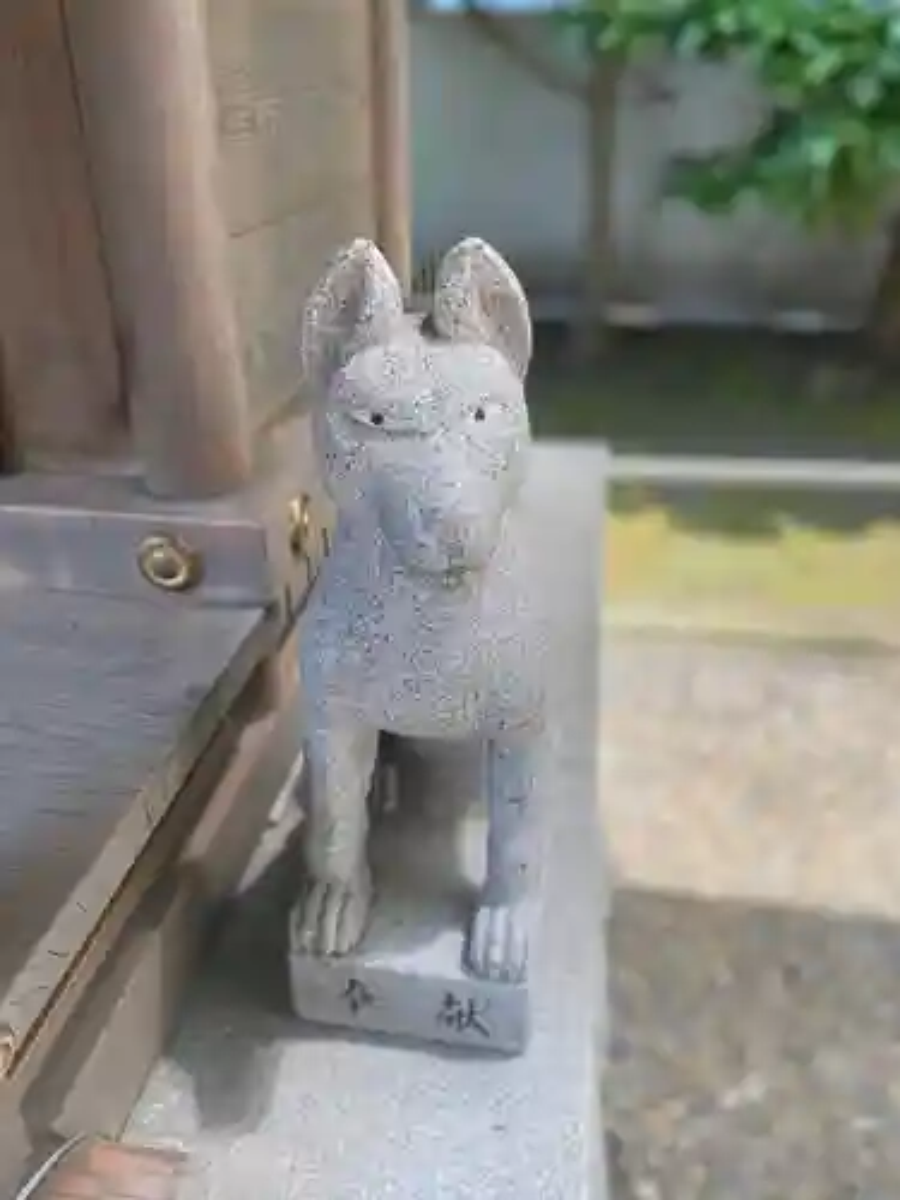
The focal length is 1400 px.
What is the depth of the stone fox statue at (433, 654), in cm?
57.3
